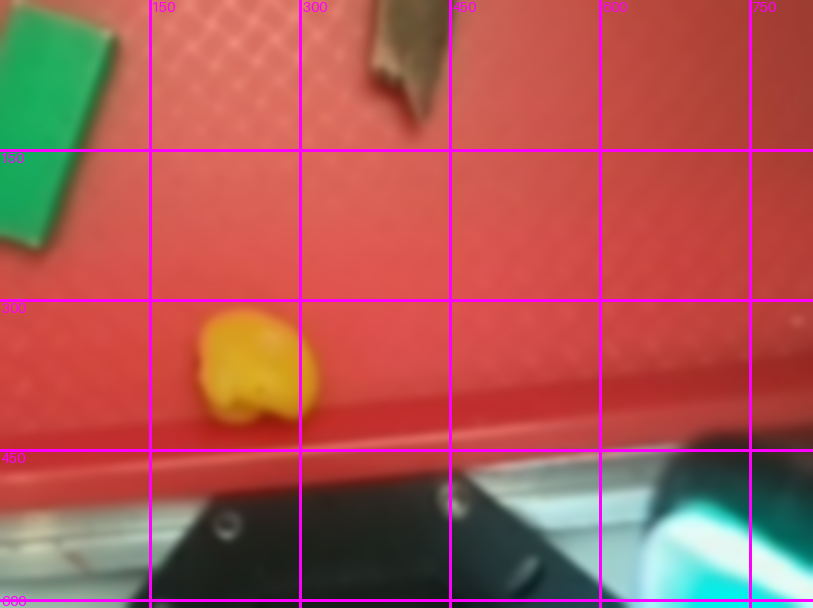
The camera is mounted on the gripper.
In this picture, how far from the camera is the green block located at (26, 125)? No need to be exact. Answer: ~27 centimeters
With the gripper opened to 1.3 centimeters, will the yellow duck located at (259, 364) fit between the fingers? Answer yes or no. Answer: no
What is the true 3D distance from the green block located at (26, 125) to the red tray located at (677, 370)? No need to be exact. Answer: ~19 centimeters
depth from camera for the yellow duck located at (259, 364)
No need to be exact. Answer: ~26 centimeters
